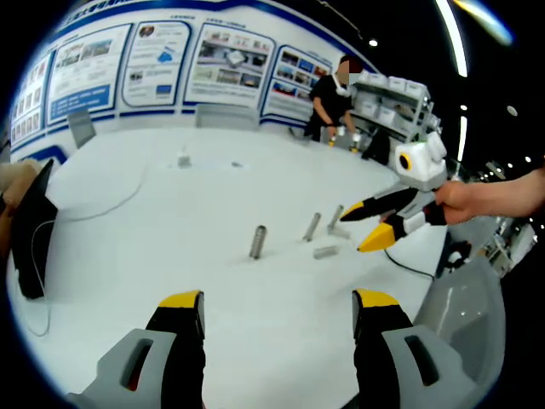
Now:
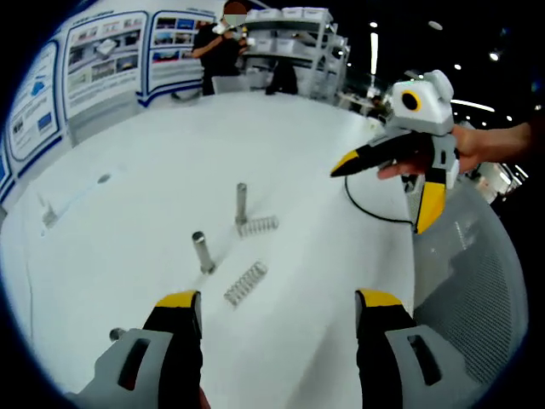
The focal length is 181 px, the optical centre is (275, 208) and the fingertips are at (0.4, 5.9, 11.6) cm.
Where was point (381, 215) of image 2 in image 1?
[410, 266]
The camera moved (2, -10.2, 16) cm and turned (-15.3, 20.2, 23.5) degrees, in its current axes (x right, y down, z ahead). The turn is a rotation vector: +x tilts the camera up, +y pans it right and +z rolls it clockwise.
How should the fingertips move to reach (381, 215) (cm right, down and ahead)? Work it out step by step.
Match in image 1: (410, 266)
Lens distortion: too large to triangulate
Estimated depth ≈ 29.1 cm
Right of the camera ≈ 19.3 cm
Down from the camera ≈ 1.2 cm
Offset = (right, down, depth) − fingertips = (19.3, 1.2, 29.1) − (0.4, 5.9, 11.6) = (18.9, -4.7, 17.5) cm
Between the fingers? no
